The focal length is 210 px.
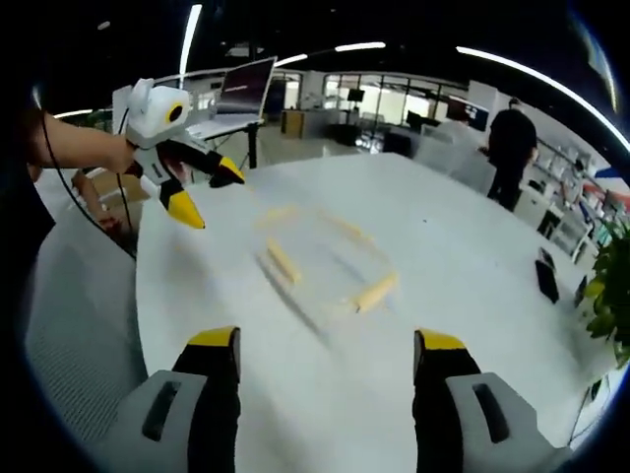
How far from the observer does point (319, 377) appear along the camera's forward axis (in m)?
0.182

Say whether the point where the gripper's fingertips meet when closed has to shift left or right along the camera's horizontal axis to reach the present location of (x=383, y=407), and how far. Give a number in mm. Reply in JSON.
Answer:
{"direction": "right", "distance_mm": 50}

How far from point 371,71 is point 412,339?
6443 mm

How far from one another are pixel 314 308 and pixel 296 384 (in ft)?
0.329

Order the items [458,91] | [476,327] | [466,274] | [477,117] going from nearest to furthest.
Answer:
[476,327]
[466,274]
[477,117]
[458,91]

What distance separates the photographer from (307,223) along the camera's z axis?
1.329 ft

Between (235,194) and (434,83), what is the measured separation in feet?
20.379

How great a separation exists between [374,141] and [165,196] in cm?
540.7

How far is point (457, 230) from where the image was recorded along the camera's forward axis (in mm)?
450

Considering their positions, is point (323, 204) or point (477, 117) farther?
point (477, 117)

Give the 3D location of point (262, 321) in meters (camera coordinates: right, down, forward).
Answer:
(-0.073, 0.098, 0.229)

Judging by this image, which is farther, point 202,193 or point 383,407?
point 202,193

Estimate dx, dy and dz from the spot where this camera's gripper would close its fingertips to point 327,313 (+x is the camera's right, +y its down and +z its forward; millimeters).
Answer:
(-7, 36, 121)

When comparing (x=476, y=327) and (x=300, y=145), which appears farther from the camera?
(x=300, y=145)

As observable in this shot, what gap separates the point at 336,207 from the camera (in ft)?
1.533

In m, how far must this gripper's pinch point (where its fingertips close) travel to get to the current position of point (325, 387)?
0.105

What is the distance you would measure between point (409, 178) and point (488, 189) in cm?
52.5

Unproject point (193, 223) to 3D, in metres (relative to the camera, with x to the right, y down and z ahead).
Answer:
(-0.134, -0.017, 0.185)

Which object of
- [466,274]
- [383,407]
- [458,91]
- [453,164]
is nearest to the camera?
[383,407]

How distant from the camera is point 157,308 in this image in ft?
0.691

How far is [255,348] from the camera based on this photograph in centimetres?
20.1

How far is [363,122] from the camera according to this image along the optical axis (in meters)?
4.839

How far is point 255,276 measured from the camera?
285 millimetres

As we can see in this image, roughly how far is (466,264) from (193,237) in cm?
52.9

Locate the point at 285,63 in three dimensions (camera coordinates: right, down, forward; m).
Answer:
(-1.108, -5.187, 4.437)

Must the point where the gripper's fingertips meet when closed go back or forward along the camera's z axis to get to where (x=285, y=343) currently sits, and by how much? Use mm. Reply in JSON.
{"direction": "forward", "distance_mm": 84}

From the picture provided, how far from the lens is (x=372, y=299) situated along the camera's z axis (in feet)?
0.629
